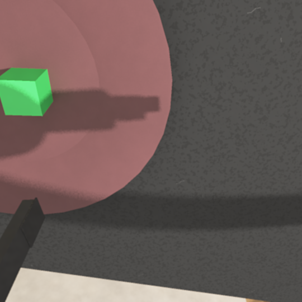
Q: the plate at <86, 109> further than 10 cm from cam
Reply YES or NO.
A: YES.
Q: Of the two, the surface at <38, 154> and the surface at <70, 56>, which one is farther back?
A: The surface at <38, 154>.
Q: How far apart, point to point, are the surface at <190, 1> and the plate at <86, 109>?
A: 11.2 cm.
